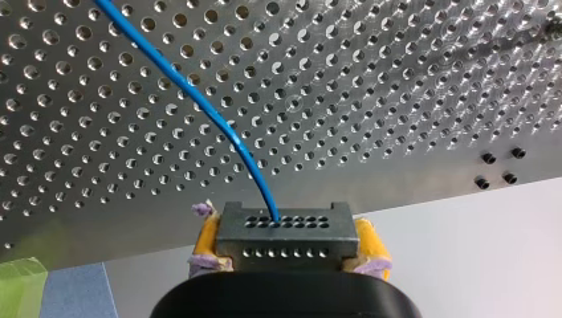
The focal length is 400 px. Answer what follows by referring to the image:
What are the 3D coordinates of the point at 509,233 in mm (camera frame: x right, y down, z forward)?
(396, 111, 700)

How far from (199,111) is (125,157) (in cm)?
6.8

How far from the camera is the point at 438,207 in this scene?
2.044 ft

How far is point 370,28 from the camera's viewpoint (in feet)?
0.927

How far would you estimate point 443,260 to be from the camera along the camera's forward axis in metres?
0.688

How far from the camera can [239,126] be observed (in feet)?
1.011

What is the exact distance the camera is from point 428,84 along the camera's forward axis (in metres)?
0.316

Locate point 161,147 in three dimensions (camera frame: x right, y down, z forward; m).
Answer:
(-0.093, -0.017, 0.307)

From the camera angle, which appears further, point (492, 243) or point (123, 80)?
point (492, 243)

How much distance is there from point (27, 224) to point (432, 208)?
53.2 cm

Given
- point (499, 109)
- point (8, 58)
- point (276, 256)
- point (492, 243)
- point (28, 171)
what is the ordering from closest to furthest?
point (276, 256)
point (8, 58)
point (28, 171)
point (499, 109)
point (492, 243)

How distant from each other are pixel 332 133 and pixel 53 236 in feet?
0.817

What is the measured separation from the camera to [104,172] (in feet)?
1.019

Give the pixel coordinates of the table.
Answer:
(412, 100)

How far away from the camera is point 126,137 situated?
29.8cm

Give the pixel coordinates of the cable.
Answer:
[200,100]

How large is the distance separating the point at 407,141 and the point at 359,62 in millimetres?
90

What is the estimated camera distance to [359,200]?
37.6 centimetres

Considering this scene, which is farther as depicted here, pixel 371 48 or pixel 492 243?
pixel 492 243

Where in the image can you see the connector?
[285,232]
